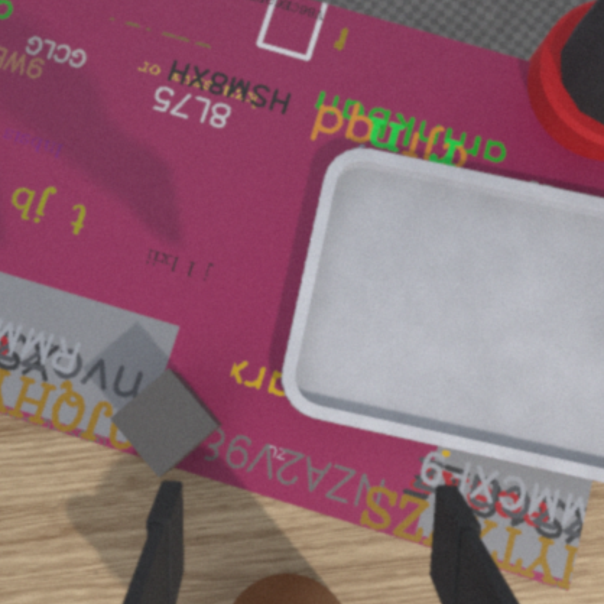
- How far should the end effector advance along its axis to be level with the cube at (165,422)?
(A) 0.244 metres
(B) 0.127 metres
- (B)
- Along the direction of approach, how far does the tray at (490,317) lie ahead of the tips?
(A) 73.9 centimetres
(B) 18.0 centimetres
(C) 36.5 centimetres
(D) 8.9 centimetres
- (B)
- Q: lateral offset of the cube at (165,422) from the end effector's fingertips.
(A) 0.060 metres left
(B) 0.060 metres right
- (A)
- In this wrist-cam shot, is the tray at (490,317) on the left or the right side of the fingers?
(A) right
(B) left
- (A)
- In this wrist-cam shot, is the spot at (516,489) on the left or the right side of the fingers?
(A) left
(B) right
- (B)
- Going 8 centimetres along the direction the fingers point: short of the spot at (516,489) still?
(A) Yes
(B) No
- (A)
